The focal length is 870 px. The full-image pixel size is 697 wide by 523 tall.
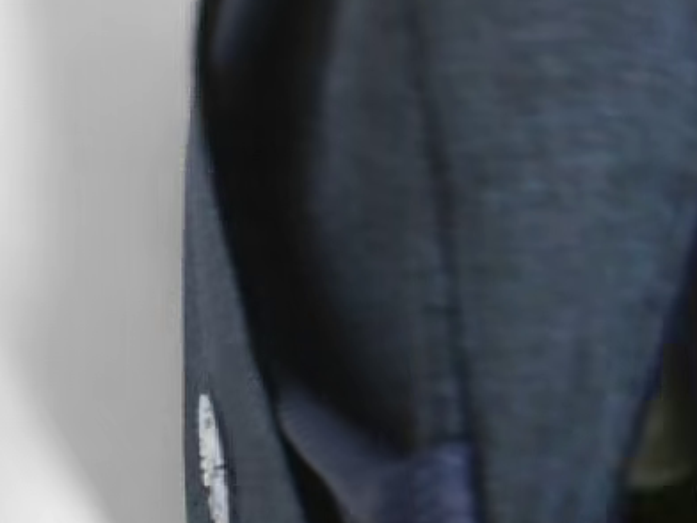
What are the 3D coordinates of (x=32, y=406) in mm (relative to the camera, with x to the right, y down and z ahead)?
(-103, 47, 294)

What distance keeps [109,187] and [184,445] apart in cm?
9.5

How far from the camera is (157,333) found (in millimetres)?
313

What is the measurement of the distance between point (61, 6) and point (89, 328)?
12.1 cm

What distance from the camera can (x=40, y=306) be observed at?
0.990 feet

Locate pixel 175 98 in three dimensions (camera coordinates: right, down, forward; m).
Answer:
(-0.066, -0.062, 0.334)

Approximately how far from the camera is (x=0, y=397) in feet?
0.96

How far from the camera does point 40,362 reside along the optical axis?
0.978ft

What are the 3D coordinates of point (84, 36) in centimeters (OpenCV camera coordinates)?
(-9.8, -8.4, 32.7)

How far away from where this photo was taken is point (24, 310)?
0.30 meters

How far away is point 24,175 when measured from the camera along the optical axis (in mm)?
309

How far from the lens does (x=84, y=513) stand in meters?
0.29

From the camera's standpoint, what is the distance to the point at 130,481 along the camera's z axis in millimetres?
300

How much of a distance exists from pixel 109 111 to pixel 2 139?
3.8 cm

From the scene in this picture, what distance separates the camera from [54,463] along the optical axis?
11.54 inches
